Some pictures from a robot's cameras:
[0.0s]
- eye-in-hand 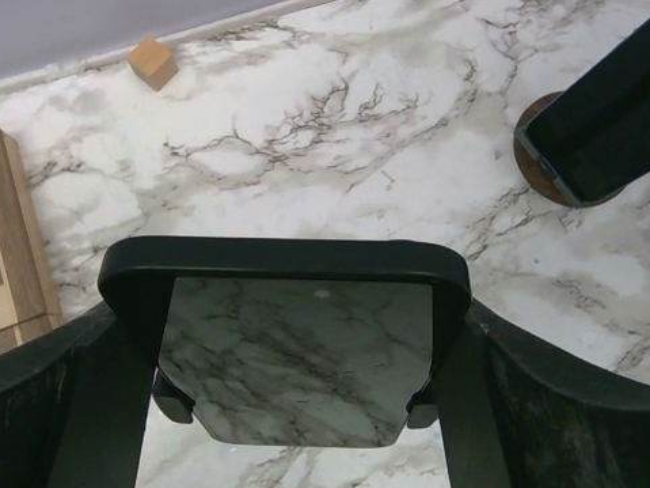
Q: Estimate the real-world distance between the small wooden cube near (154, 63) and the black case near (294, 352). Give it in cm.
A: 32.8
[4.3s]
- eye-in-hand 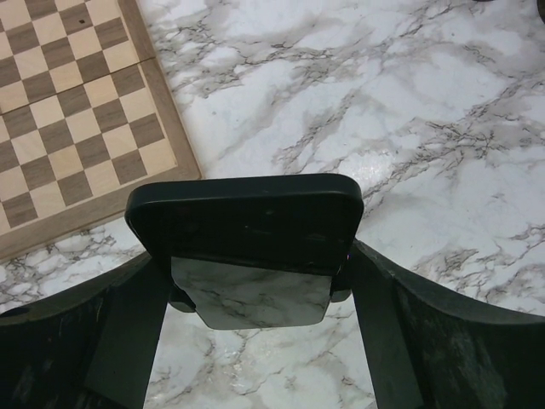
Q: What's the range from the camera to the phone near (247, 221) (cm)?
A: 10.5
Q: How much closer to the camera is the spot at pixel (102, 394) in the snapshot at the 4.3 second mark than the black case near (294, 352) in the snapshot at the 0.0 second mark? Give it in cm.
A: 3.4
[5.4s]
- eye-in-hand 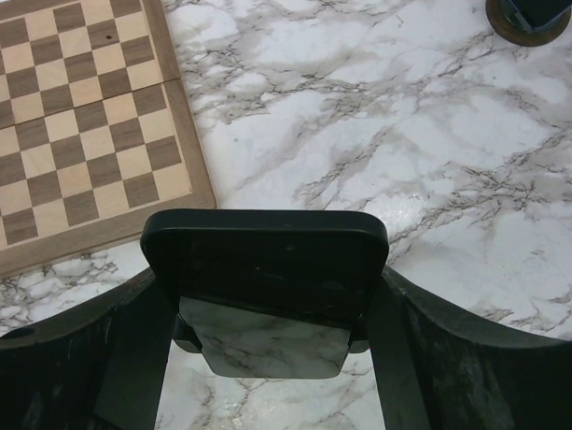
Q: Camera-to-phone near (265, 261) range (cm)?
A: 11.4
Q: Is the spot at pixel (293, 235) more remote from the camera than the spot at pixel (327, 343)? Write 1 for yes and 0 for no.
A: 0
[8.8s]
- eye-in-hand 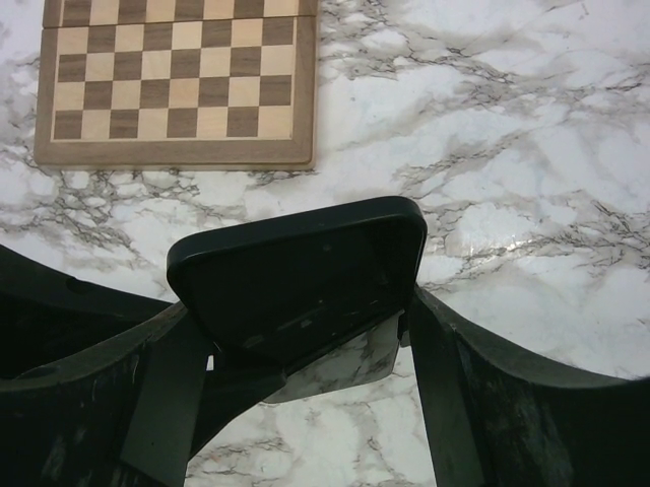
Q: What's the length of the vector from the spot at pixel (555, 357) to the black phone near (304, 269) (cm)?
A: 33.0
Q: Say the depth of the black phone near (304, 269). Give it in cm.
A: 12.0
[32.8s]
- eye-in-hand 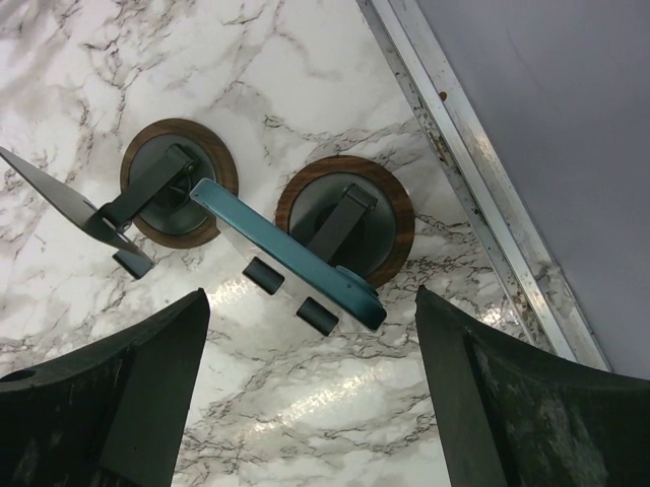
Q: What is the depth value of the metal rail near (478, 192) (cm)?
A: 26.7
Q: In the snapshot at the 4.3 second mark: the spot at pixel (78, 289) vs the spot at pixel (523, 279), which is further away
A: spot at pixel (523, 279)
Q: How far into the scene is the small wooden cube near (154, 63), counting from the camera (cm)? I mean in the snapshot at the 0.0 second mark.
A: 38.4
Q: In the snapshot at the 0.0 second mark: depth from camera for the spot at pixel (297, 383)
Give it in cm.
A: 14.1
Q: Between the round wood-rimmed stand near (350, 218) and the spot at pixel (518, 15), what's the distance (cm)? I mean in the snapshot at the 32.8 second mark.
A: 12.7
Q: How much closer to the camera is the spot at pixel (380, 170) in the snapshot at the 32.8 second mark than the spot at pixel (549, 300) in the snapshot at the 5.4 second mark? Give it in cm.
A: 11.3
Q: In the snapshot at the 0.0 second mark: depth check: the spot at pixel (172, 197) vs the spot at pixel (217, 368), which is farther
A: spot at pixel (172, 197)
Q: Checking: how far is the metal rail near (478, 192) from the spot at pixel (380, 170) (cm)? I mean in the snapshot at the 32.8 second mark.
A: 6.9
